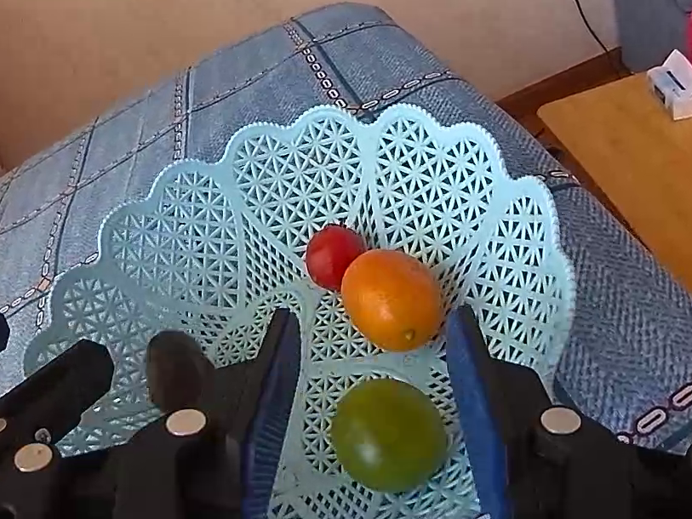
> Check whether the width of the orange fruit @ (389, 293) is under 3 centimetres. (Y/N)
N.
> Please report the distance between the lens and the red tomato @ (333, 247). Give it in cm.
22.6 centimetres.
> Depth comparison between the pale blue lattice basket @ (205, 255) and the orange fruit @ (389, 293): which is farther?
The pale blue lattice basket.
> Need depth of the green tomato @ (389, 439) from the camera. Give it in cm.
13.4 centimetres.
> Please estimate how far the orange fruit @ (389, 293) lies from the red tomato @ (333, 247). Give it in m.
0.049 metres.
